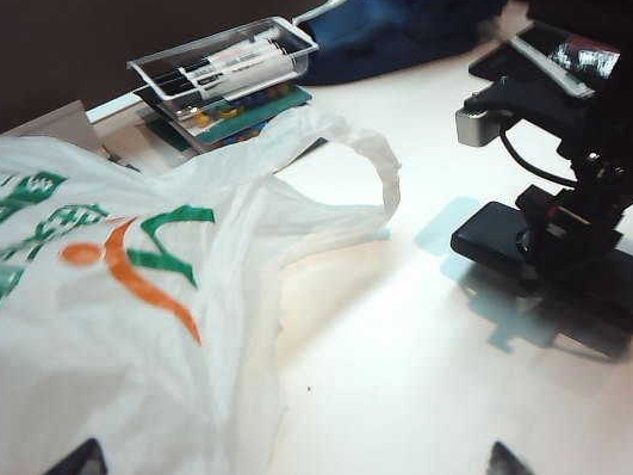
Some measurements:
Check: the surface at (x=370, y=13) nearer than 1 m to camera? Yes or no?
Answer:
Yes.
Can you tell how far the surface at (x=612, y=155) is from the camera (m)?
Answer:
Close to 0.307 m.
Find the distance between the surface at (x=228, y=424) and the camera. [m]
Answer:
I'd estimate 0.230 m.
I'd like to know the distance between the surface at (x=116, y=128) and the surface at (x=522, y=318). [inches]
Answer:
Just about 19.4 in.
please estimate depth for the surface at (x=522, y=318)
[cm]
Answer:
39.1 cm, roughly.
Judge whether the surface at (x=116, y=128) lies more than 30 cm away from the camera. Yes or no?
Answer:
Yes.
